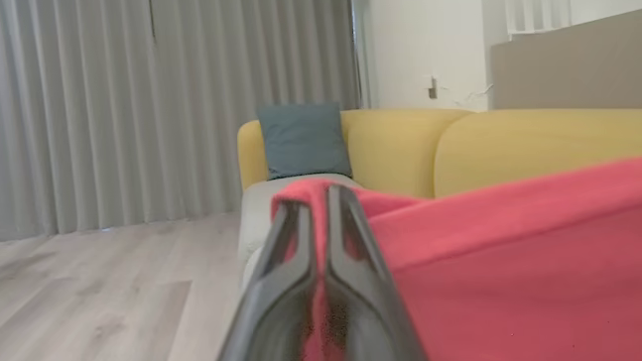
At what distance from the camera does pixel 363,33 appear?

The camera is 3337 mm from pixel 363,33.

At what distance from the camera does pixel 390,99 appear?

The camera is 2913 mm from pixel 390,99.

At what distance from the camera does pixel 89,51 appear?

The camera is 3320 mm from pixel 89,51.

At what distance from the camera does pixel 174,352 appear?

The camera is 1582 mm from pixel 174,352.

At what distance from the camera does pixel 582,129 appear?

The camera is 880 mm from pixel 582,129.

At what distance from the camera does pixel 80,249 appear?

The camera is 2972 mm from pixel 80,249.

